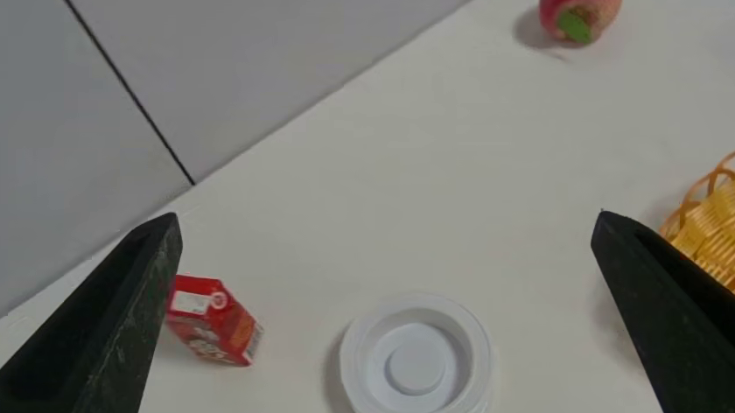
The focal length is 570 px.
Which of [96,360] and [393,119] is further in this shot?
[393,119]

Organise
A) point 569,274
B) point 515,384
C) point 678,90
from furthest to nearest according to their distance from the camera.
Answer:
point 678,90 → point 569,274 → point 515,384

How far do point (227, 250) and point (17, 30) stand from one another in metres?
0.233

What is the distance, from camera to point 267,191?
539mm

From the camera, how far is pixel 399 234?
1.580ft

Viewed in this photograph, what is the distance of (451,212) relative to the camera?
0.486 m

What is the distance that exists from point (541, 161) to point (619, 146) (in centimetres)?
6.6

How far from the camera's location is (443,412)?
0.367 meters

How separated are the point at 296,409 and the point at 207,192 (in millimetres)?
243

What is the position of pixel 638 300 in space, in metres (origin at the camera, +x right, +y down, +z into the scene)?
(0.052, 0.018, 0.109)

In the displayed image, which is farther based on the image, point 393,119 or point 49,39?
point 393,119

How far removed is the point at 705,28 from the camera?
556mm

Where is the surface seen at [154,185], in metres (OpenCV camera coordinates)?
(-0.206, -0.019, 0.537)

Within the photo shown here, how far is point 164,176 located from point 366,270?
0.734ft

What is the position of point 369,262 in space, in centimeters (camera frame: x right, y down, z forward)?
(0.1, 4.7, 47.1)

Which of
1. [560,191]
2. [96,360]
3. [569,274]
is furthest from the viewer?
[560,191]

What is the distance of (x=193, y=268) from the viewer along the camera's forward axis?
0.501 meters

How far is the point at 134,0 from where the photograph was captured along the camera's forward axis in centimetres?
43.0

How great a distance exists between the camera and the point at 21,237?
48.0 cm

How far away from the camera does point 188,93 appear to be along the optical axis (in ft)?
1.650

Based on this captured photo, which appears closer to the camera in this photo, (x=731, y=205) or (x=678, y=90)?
(x=731, y=205)

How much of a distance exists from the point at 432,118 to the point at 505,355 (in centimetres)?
24.7

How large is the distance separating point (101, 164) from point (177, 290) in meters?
0.182
